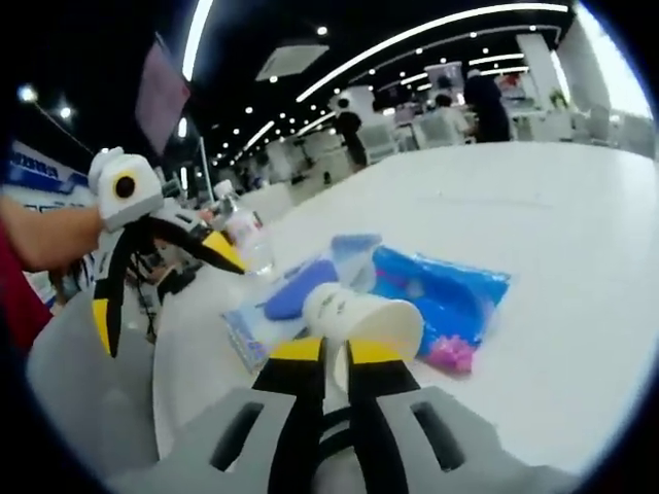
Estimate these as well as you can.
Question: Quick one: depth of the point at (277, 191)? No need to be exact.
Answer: 82 in.

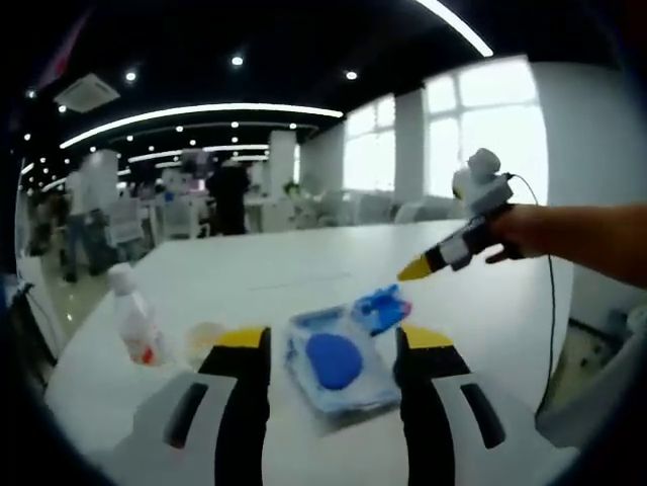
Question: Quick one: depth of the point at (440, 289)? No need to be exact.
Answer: 20 in.

